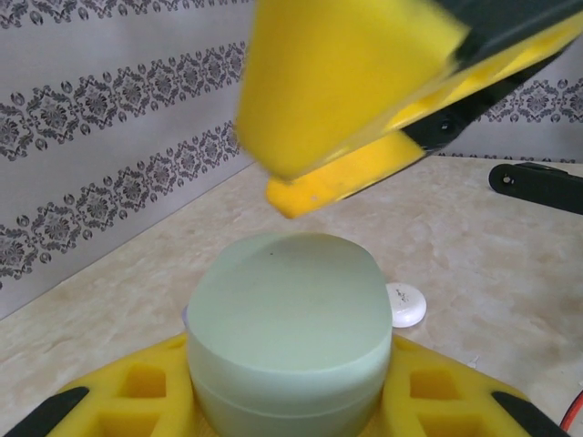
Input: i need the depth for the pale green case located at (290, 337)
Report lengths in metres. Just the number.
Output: 0.063
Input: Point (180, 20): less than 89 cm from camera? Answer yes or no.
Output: yes
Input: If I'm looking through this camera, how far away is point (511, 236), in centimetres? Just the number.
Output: 41.6
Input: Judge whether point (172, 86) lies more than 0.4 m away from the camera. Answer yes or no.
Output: yes
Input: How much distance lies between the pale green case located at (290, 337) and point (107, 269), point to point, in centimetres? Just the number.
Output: 50.0
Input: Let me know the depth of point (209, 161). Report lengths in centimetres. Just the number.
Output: 67.8
